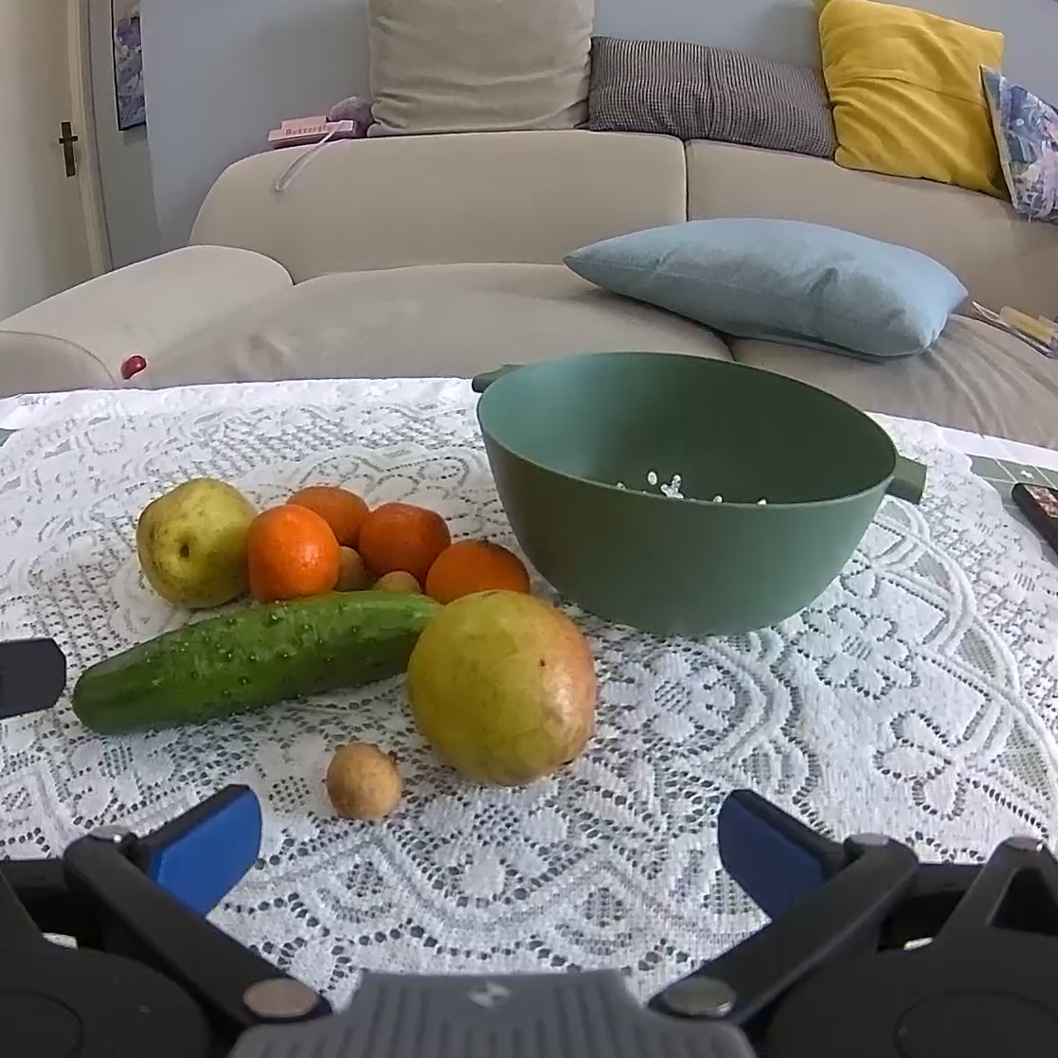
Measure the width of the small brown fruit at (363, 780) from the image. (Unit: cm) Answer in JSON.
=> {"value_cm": 2.6}
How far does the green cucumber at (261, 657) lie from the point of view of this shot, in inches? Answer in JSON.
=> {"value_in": 10.2}
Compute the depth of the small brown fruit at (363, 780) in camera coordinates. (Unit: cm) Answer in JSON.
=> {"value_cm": 22.6}
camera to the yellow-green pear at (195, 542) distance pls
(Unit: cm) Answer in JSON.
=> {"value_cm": 30.1}
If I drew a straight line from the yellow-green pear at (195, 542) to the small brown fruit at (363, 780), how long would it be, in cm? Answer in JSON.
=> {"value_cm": 14.8}
